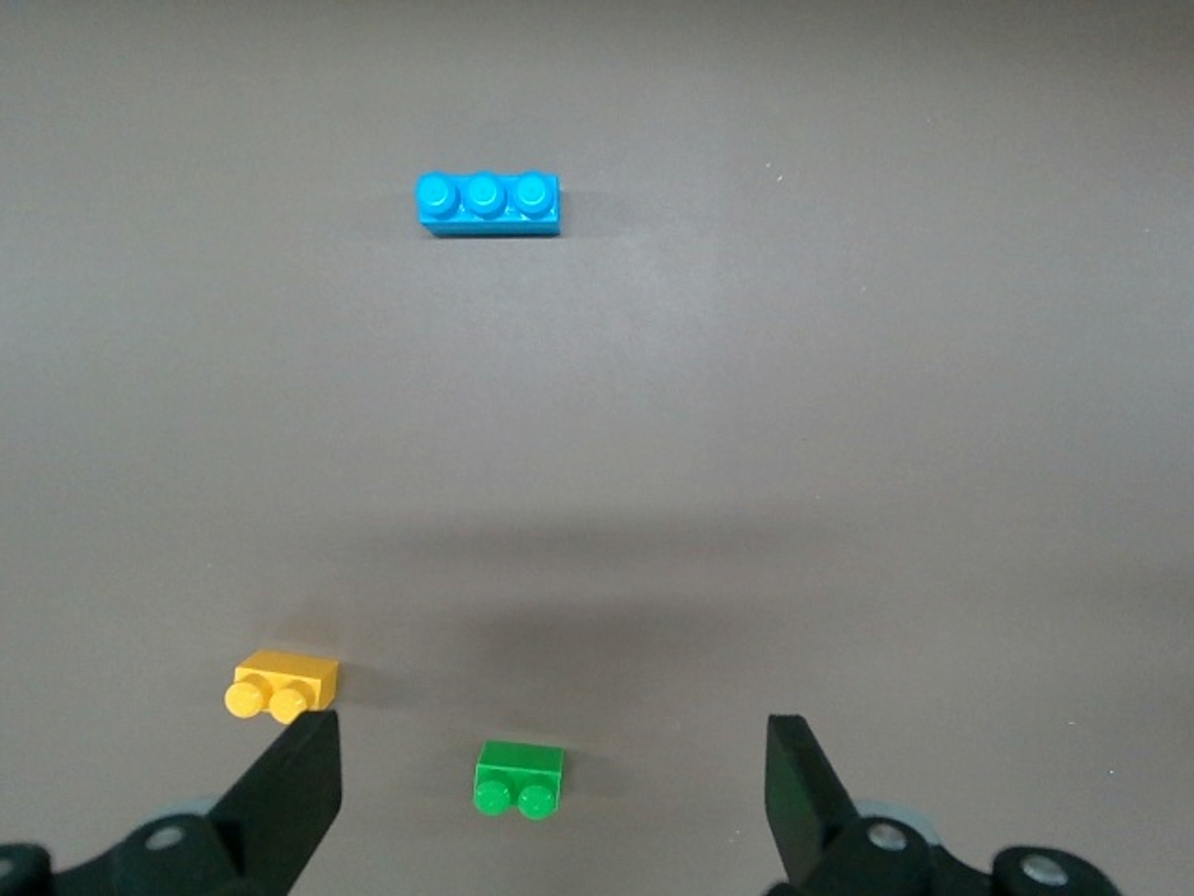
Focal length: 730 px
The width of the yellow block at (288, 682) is 7.1 cm.
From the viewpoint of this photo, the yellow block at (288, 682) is 52.0 cm away.
